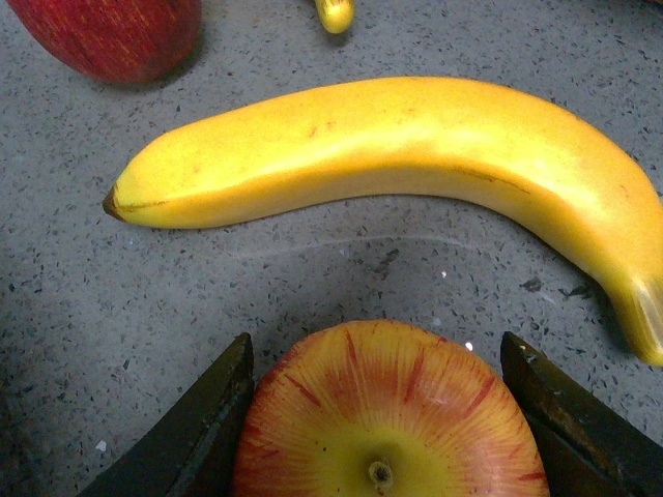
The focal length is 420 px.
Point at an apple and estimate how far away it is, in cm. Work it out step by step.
Pixel: (383, 415)
Endpoints: (250, 408), (519, 408)
Size in pixels = 519 - 250 = 269 px
True size ~ 5.0 cm
Depth = focal length * true size / size in pixels = 420 * 5.0 / 269 = 7.8 cm
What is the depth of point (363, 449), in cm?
7.0
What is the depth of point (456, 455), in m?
0.068
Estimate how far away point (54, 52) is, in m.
0.157
